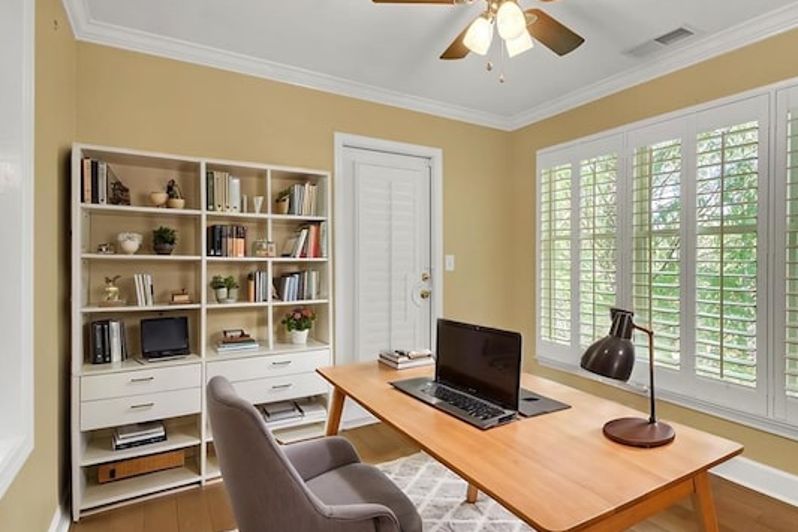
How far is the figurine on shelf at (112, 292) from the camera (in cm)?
255.1
